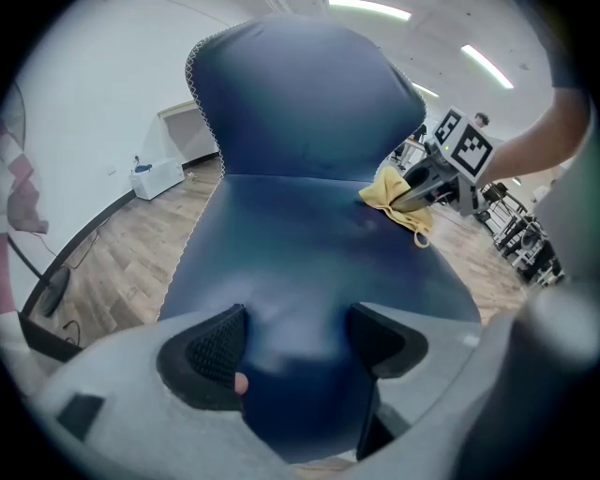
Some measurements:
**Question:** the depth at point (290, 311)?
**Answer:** around 102 millimetres

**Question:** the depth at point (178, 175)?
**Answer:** around 1141 millimetres

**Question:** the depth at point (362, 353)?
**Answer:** around 66 millimetres

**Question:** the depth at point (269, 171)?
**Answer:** around 279 millimetres

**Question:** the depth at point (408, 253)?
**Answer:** around 166 millimetres

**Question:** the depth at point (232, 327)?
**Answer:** around 64 millimetres

